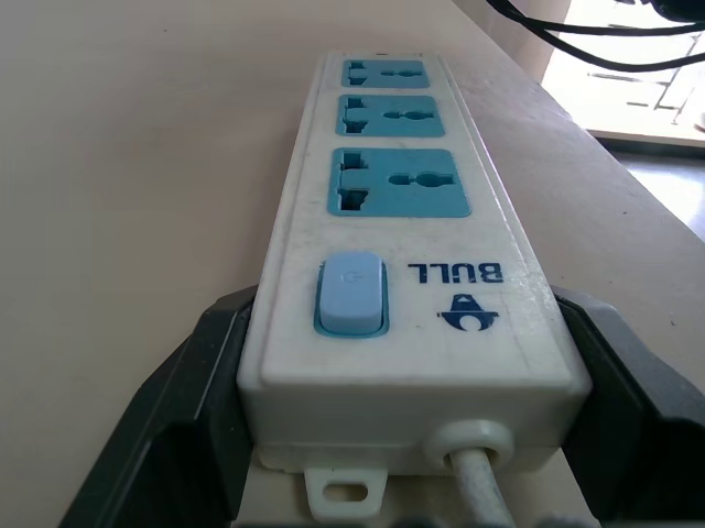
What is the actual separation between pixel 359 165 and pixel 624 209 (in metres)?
0.128

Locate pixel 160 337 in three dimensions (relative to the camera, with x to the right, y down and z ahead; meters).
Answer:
(-0.049, 0.018, 0.110)

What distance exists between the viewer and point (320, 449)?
79 mm

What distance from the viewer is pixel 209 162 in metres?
0.173

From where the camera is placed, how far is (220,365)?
68 mm

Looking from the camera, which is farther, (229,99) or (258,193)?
(229,99)

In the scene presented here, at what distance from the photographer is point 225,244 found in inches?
5.45

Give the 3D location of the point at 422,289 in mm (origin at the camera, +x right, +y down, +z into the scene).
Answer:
(13, 5, 81)

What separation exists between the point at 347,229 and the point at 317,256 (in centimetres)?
1.1

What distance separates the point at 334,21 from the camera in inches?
13.88

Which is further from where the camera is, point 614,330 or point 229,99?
point 229,99

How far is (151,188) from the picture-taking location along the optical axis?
0.511ft

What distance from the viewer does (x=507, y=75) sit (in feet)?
1.008

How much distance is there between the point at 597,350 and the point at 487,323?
0.058 ft

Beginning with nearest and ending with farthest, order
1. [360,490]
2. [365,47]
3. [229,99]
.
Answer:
1. [360,490]
2. [229,99]
3. [365,47]

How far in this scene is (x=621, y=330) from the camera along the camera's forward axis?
2.90 inches

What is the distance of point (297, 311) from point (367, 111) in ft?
0.306

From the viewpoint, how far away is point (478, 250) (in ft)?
0.302

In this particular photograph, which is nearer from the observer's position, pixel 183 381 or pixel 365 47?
pixel 183 381

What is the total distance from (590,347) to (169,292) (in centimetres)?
10.3

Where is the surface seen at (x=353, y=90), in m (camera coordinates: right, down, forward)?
(-0.001, -0.065, 0.163)

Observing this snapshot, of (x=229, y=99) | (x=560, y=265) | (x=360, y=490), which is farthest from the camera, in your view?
(x=229, y=99)

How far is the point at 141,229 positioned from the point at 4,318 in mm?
44
